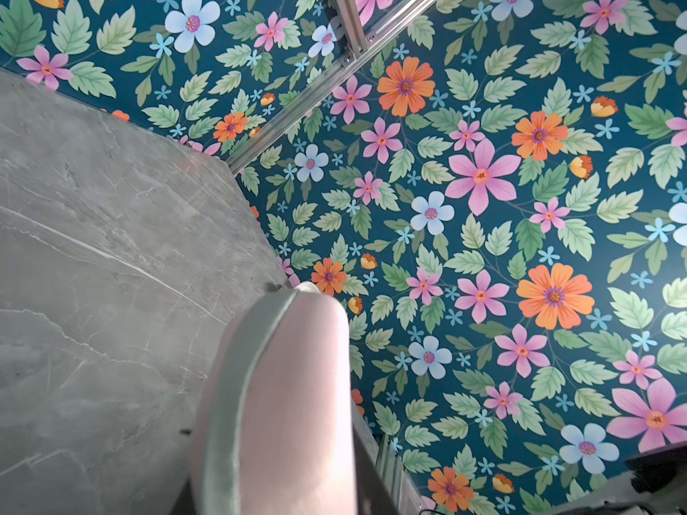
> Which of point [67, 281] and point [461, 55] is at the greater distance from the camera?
Point [461, 55].
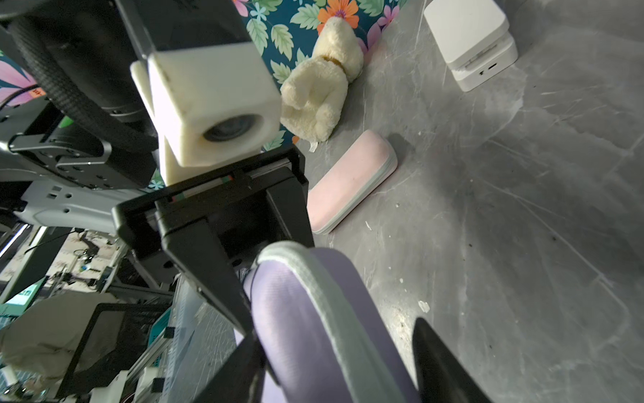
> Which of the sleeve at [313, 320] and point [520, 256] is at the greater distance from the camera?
Point [520, 256].
